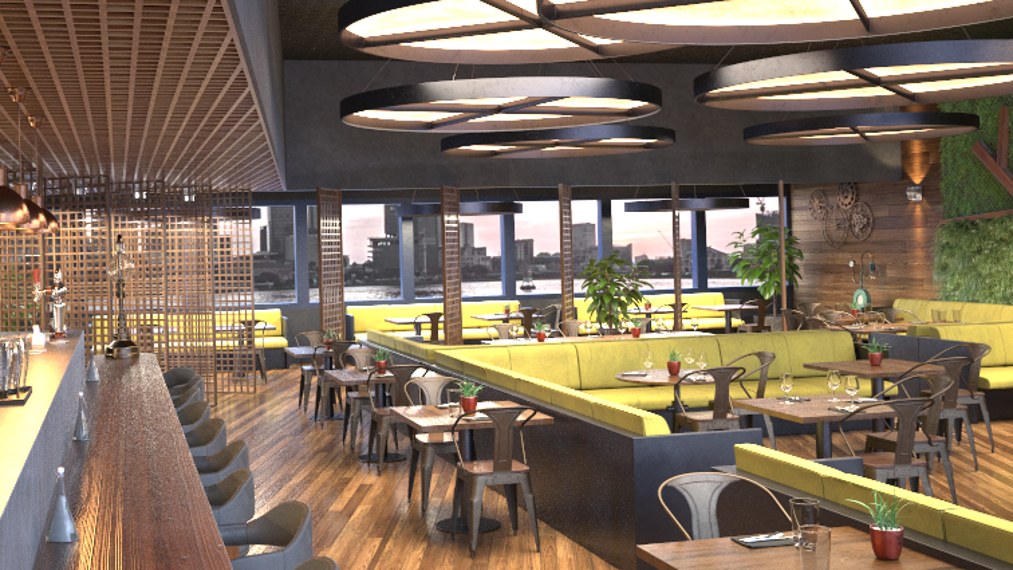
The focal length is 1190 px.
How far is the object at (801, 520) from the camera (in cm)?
431.8
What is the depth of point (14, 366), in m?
4.30
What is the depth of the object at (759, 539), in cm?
446.0
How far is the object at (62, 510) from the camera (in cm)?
336.6
